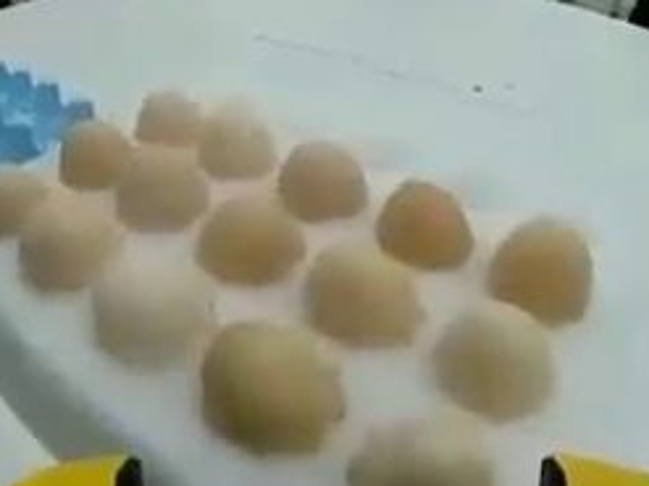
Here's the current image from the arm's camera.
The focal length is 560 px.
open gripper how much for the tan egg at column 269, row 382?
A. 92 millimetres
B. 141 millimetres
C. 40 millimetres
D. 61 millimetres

C.

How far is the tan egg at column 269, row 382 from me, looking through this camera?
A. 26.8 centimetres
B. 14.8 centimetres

B.

